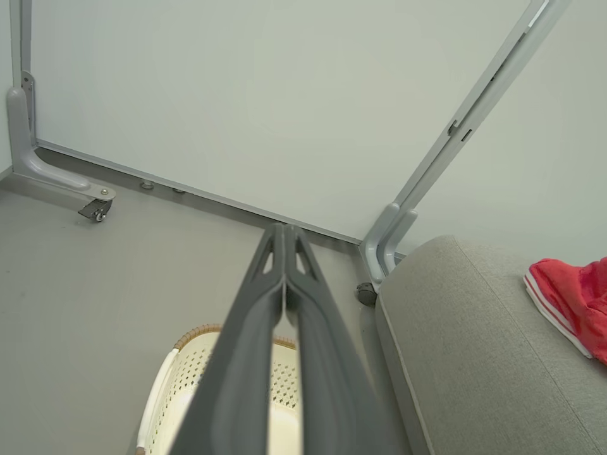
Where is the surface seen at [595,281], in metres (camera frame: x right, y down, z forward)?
(0.424, 0.079, 0.472)

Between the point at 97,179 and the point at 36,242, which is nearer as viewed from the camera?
the point at 36,242

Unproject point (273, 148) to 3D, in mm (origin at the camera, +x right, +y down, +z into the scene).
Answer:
(-76, -202, 780)

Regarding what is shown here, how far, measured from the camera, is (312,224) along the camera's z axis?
0.94 m

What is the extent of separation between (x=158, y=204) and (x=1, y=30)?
48.4cm

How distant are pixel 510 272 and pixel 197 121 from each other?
0.71m

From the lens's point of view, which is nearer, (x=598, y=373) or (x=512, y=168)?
(x=598, y=373)

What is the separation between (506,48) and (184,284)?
0.89 m

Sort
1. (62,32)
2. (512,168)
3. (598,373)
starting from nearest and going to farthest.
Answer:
(598,373) → (62,32) → (512,168)

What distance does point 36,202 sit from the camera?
653mm

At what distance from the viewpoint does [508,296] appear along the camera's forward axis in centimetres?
53.1

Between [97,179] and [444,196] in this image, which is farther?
[444,196]

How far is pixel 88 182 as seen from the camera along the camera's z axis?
0.65 metres

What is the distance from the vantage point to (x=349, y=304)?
0.86 m

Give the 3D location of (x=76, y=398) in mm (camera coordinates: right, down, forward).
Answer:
(-342, 261, 436)

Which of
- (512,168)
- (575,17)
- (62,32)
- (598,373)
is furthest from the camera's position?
(512,168)

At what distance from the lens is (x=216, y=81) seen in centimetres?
66.5

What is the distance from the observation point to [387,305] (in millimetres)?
718

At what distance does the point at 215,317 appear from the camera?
25.45 inches

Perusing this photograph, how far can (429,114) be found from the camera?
30.48 inches

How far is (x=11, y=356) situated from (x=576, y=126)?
1.31 meters

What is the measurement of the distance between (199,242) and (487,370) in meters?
0.65

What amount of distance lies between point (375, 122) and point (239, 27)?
37.9 centimetres
